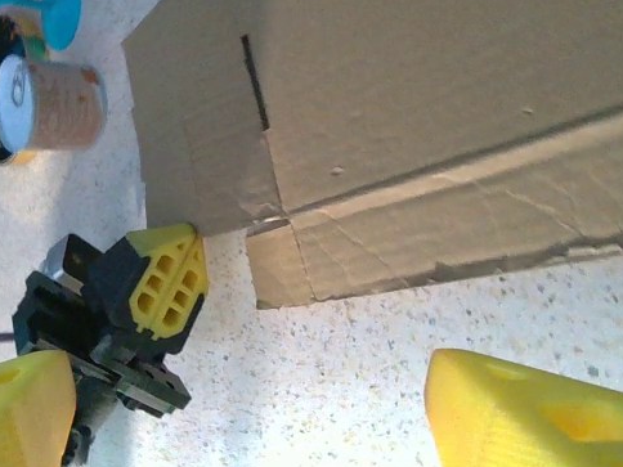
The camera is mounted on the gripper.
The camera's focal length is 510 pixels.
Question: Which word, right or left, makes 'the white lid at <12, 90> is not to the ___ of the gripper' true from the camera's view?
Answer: right

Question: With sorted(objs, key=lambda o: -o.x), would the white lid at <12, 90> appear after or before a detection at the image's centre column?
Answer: after

